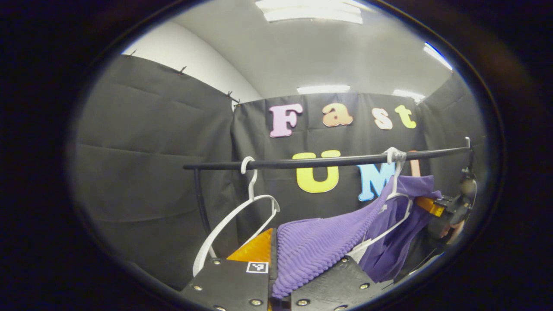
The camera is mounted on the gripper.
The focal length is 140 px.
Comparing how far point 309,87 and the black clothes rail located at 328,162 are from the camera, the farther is point 309,87.
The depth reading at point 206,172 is 34 in.
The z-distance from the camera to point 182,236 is 23 in.
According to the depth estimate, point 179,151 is 29 in from the camera.
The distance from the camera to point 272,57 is 60 in.
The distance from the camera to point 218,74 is 52 in.
